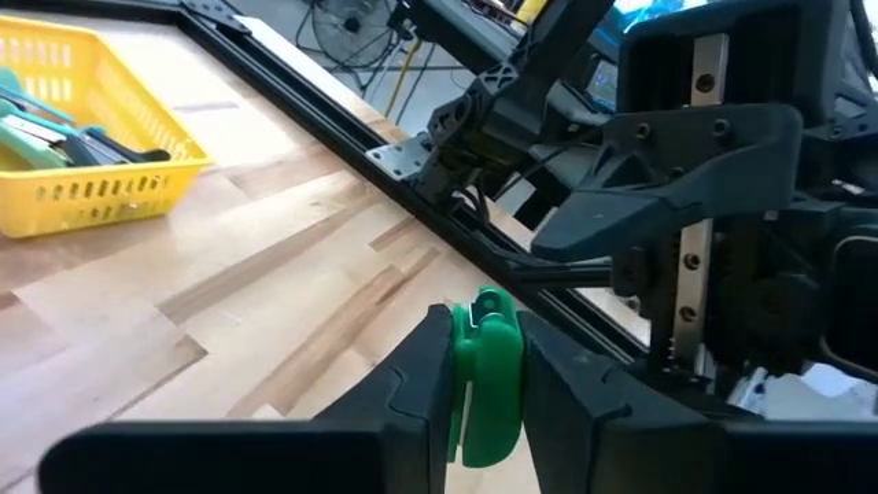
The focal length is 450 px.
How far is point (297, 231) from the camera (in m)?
0.377
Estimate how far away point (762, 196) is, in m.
0.125
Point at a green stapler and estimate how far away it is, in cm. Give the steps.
Pixel: (483, 373)
Edges: (484, 467), (489, 286)
Apparent size = sqrt((489 - 484)**2 + (467 - 286)**2) = 181 px
True size ~ 3.9 cm
Distance from the camera = focal length * true size / apparent size = 450 * 3.9 / 181 = 9.7 cm
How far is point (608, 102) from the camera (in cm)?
82.8
